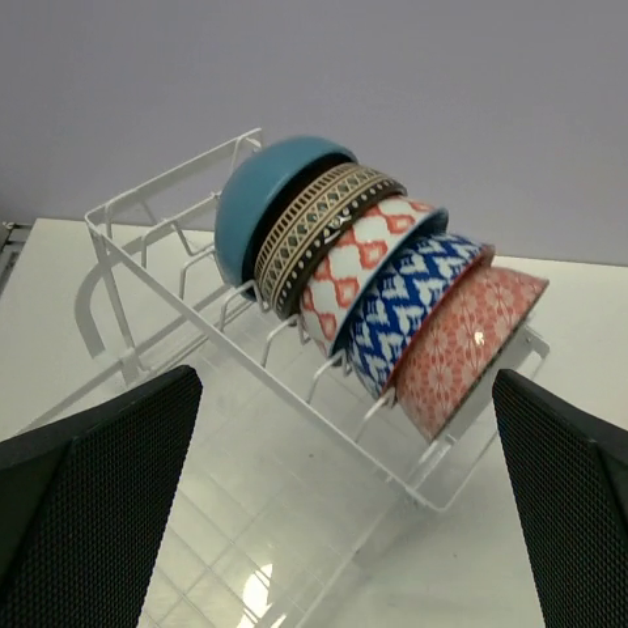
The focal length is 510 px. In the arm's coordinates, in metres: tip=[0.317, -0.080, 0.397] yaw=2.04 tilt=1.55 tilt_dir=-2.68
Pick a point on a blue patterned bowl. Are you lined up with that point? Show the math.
Blue patterned bowl: at (408, 288)
Going straight down, the gripper lands at: (275, 606)
Gap right in the image ≈ 0.039 m
Gap up in the image ≈ 0.097 m
Image right, in the arm's axes = (cos(yaw), sin(yaw)) = (cos(2.04), sin(2.04)) = (-0.452, 0.892)
Image up, in the arm's axes = (-sin(yaw), cos(yaw)) = (-0.892, -0.452)
Move = gap right * image right + gap up * image up = 0.039 * (-0.452, 0.892) + 0.097 * (-0.892, -0.452) = (-0.104, -0.009) m
New position = tip + move = (0.317, -0.080) + (-0.104, -0.009) = (0.213, -0.089) m
Length of the move = sqrt((-0.104)^2 + (-0.009)^2) = 0.104 m
Lined up (within 0.02 m)? 0.104 >= 0.02, so no
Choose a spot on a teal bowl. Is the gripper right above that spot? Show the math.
Teal bowl: at (268, 179)
Going straight down, the gripper lands at: (275, 606)
Gap right in the image ≈ -0.040 m
Gap up in the image ≈ 0.159 m
Image right, in the arm's axes = (cos(yaw), sin(yaw)) = (cos(2.04), sin(2.04)) = (-0.452, 0.892)
Image up, in the arm's axes = (-sin(yaw), cos(yaw)) = (-0.892, -0.452)
Move = gap right * image right + gap up * image up = -0.040 * (-0.452, 0.892) + 0.159 * (-0.892, -0.452) = (-0.124, -0.108) m
New position = tip + move = (0.317, -0.080) + (-0.124, -0.108) = (0.193, -0.188) m
Length of the move = sqrt((-0.124)^2 + (-0.108)^2) = 0.164 m
Lined up (within 0.02 m)? 0.164 >= 0.02, so no
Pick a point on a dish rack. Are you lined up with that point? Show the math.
Dish rack: at (306, 474)
Going straight down, the gripper lands at: (275, 606)
Gap right in the image ≈ 0.018 m
Gap up in the image ≈ 0.121 m
Image right, in the arm's axes = (cos(yaw), sin(yaw)) = (cos(2.04), sin(2.04)) = (-0.452, 0.892)
Image up, in the arm's axes = (-sin(yaw), cos(yaw)) = (-0.892, -0.452)
Move = gap right * image right + gap up * image up = 0.018 * (-0.452, 0.892) + 0.121 * (-0.892, -0.452) = (-0.116, -0.039) m
New position = tip + move = (0.317, -0.080) + (-0.116, -0.039) = (0.201, -0.119) m
Length of the move = sqrt((-0.116)^2 + (-0.039)^2) = 0.122 m
Lined up (within 0.02 m)? 0.122 >= 0.02, so no
